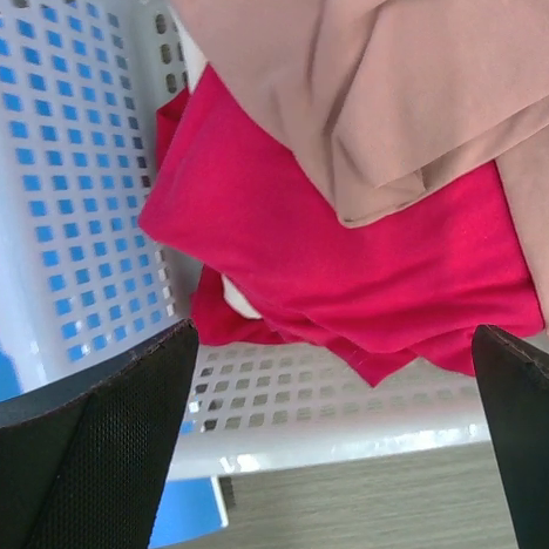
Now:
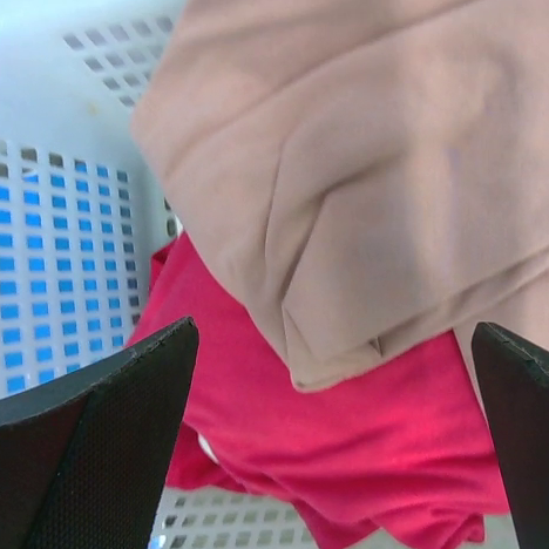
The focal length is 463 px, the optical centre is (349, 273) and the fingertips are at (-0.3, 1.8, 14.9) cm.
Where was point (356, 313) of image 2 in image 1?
[412, 136]
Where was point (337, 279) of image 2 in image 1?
[391, 103]
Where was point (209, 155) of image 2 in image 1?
out of view
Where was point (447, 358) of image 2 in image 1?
[488, 190]
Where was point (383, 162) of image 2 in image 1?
out of view
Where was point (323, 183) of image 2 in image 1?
out of view
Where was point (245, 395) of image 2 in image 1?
[284, 240]
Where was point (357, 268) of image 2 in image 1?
[412, 91]
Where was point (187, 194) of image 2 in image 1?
[215, 19]
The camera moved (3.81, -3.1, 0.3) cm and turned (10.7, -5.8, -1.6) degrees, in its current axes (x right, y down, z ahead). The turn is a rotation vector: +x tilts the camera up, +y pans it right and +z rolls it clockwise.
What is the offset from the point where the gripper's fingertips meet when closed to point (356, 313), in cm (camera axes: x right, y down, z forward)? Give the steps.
Same point in image 1: (412, 136)
Lens distortion: small
Corrected for the turn = (412, 136) rotated by (-10.7, 5.8, 1.6) degrees = (460, 227)
Disparity in x = 460 − 356 = 104 px
Pixels from centre = 460 − 349 = 111 px
Depth = (focal length × move right − pixels from centre × move ahead) ÷ disparity = (463 × 3.81 − 111 × 0.3) ÷ 104 = (1764.03 − 33.3) ÷ 104 = 1730.73 ÷ 104 = 16.6 cm
Right of the camera = (x − centre x) × depth ÷ focal length = (356 − 349) × 16.6 ÷ 463 = 0.3 cm
Down from the camera = (y − centre y) × depth ÷ focal length = (313 − 273) × 16.6 ÷ 463 = 1.4 cm
From the fingertips = (right, down, depth) − fingertips = (0.3, 1.4, 16.6) − (-0.3, 1.8, 14.9) = (0.6, -0.4, 1.7) cm
Between the fingers? maybe
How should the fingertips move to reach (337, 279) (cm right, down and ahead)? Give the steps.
Same point in image 1: (391, 103)
Lens distortion: small
Corrected for the turn = (391, 103) rotated by (-10.7, 5.8, 1.6) degrees = (439, 196)
Disparity in x = 439 − 337 = 102 px
Pixels from centre = 439 − 349 = 90 px
Depth = (focal length × move right − pixels from centre × move ahead) ÷ disparity = (463 × 3.81 − 90 × 0.3) ÷ 102 = (1764.03 − 27) ÷ 102 = 1737.03 ÷ 102 = 17.0 cm
Right of the camera = (x − centre x) × depth ÷ focal length = (337 − 349) × 17.0 ÷ 463 = -0.4 cm
Down from the camera = (y − centre y) × depth ÷ focal length = (279 − 273) × 17.0 ÷ 463 = 0.2 cm
From the fingertips = (right, down, depth) − fingertips = (-0.4, 0.2, 17.0) − (-0.3, 1.8, 14.9) = (-0.1, -1.6, 2.1) cm
Between the fingers? no
